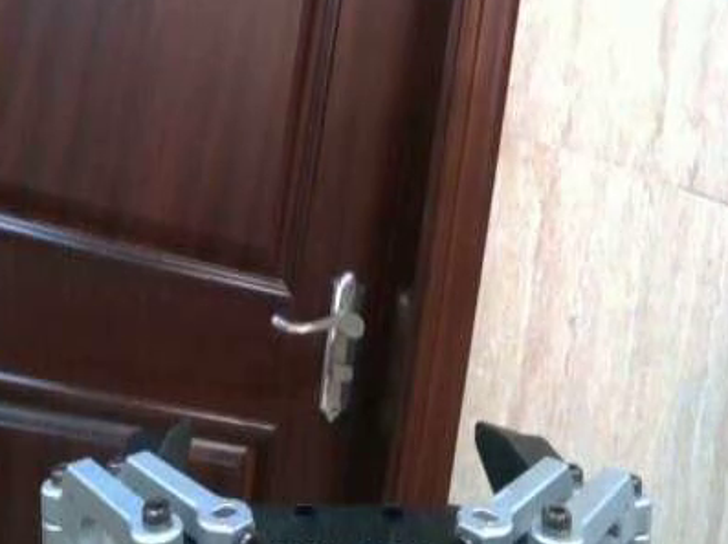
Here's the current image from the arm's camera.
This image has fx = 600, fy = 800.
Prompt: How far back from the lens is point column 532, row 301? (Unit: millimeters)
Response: 750

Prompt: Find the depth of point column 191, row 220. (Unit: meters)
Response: 0.716

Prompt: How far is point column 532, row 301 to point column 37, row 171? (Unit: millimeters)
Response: 605

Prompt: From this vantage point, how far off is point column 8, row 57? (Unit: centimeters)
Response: 65.3

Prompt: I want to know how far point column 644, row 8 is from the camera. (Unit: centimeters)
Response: 78.9

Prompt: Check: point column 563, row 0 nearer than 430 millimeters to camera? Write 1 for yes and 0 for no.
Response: 0

